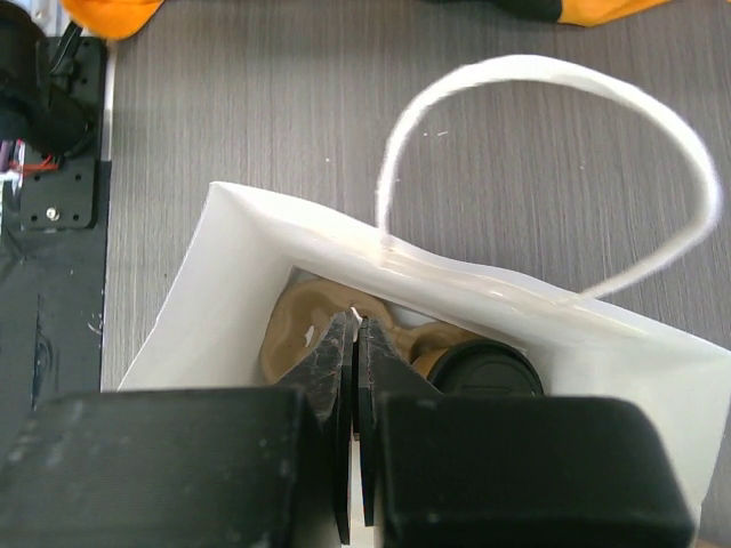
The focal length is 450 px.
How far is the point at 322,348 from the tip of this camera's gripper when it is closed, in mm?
40

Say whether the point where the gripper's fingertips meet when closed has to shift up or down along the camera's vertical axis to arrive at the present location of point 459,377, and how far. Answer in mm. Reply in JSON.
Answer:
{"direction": "down", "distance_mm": 50}

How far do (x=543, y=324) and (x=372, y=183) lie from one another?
0.843ft

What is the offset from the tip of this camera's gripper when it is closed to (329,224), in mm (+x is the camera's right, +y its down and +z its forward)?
(-12, -37, 26)

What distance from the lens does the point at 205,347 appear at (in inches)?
8.61

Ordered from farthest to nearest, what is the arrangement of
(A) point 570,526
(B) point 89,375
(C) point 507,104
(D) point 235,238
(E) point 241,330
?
(C) point 507,104
(B) point 89,375
(E) point 241,330
(D) point 235,238
(A) point 570,526

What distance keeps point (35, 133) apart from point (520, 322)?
0.413m

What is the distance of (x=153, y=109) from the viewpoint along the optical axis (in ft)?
1.485

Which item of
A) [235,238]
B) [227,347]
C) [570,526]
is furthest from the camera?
[227,347]

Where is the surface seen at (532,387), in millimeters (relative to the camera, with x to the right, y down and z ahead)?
(112, 77, 300)

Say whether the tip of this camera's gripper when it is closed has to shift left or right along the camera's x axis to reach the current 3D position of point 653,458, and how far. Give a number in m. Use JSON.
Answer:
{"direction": "right", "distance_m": 0.023}

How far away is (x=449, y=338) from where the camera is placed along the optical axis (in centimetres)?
38.0

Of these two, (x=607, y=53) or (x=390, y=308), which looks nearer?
(x=390, y=308)

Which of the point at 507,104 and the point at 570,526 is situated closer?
the point at 570,526

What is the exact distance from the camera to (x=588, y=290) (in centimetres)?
43.5

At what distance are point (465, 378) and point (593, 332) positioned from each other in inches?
4.05

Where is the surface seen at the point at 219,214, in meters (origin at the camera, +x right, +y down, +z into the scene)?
(-0.058, -0.023, 0.175)

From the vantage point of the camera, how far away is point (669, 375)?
0.618ft

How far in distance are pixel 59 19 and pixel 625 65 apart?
594 millimetres

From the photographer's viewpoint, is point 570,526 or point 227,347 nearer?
point 570,526

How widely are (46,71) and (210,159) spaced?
0.144 metres

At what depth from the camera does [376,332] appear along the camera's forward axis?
0.125 meters

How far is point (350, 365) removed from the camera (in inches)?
3.87

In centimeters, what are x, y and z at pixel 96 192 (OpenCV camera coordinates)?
(-26.8, -8.0, 43.8)

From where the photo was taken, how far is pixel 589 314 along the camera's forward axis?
177mm

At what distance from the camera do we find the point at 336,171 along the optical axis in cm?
44.6

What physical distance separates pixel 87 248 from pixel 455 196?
0.365 meters
